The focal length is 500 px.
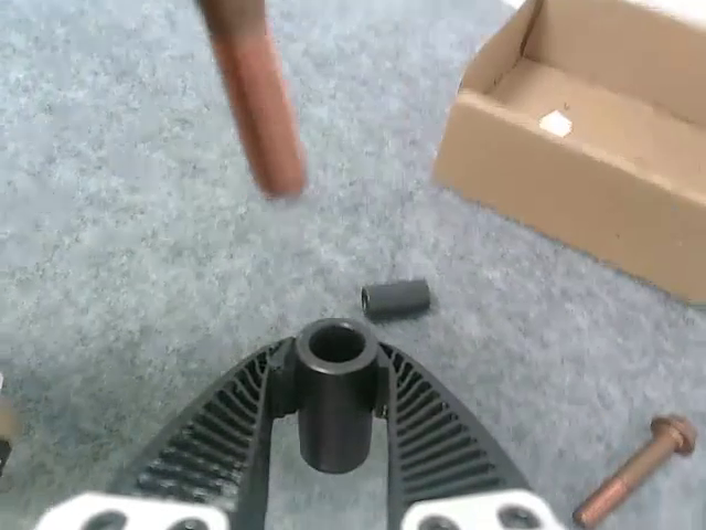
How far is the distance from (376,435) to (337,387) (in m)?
0.130

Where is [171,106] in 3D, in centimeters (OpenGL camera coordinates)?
(-11.5, 9.9, -32.9)

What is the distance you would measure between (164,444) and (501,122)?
0.782 feet

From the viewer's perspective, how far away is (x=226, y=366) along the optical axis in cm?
24.1

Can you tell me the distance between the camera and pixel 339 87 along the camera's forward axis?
0.360 meters

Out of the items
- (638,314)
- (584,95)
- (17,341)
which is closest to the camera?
(17,341)

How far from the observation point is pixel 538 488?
0.226m

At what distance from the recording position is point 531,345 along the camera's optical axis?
0.870 ft

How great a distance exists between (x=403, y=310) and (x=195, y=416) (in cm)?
17.2

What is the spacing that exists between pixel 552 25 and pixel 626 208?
18.9 cm

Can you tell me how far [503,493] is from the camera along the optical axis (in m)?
0.079

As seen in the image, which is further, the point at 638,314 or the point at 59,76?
the point at 59,76

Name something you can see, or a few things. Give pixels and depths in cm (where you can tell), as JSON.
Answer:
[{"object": "held bolt", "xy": [259, 99]}, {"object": "loose sleeve", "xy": [395, 299], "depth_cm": 25.5}, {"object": "held sleeve", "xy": [335, 409], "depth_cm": 11.8}]

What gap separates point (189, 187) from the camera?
0.969ft

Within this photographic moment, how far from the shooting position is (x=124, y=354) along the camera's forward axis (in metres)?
0.238

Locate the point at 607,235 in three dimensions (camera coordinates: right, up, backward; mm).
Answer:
(146, 13, -285)

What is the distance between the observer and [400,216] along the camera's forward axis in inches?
11.90

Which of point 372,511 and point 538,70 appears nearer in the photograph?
point 372,511
